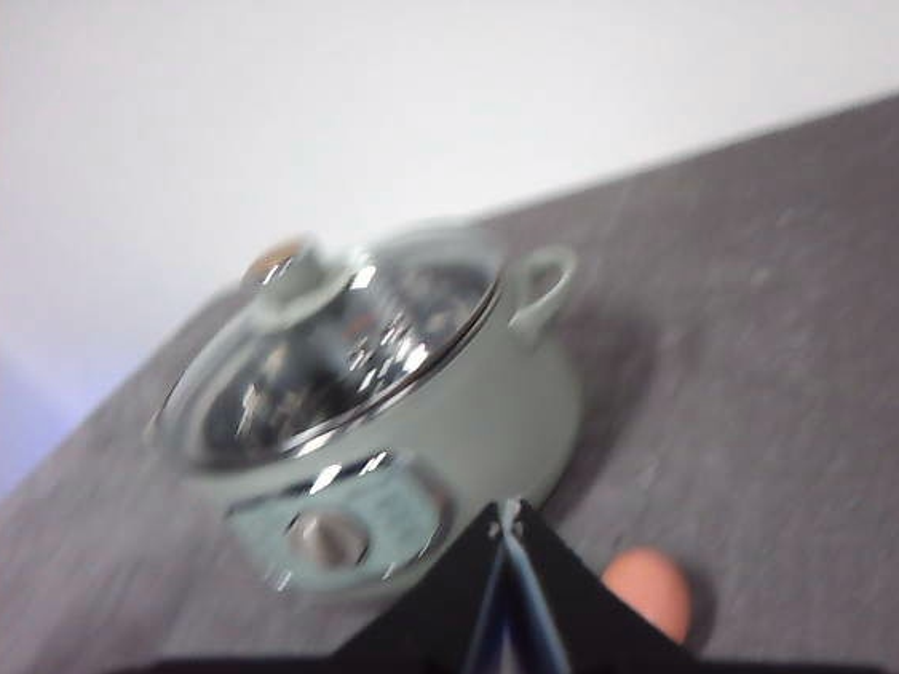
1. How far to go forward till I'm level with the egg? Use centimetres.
15.7
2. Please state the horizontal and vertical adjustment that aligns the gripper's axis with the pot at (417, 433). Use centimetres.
4.4 to the left, 8.1 down
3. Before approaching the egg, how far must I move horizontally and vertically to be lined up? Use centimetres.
6.7 to the right, 13.6 down
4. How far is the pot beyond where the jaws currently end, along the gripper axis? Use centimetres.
20.8
